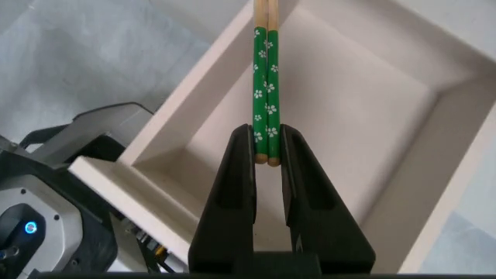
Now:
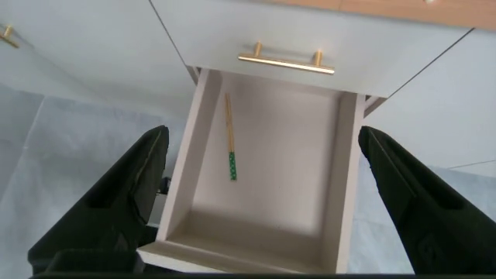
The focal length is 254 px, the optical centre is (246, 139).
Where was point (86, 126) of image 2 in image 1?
[108, 14]
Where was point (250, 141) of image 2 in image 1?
[296, 97]
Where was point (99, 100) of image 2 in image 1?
out of view
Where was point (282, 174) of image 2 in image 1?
[318, 156]
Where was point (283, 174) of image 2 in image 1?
[319, 157]
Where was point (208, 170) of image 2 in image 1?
[227, 108]
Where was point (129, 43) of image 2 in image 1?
out of view
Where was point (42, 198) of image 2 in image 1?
[27, 69]
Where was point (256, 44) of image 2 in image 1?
out of view
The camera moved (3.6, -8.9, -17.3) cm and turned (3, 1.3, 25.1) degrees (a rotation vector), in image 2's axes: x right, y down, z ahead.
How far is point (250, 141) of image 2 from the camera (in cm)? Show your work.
Same point in image 1: (296, 97)
Lens distortion: small
Corrected for the turn = (296, 97) rotated by (-3, -1.3, -25.1) degrees = (270, 95)
Shift in y = 95 − 141 = -46 px
Pixels from centre = 95 − 139 = -44 px
Depth = (focal length × move down − pixels from centre × move ahead) ÷ shift = (254 × (-8.9) − (-44) × (-17.3)) ÷ (-46) = (-2260.6 − 761.2) ÷ (-46) = -3021.8 ÷ (-46) = 65.7 cm
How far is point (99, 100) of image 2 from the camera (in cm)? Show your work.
Same point in image 1: out of view, so can't triangulate
Depth by eye ≈ 88.0 cm
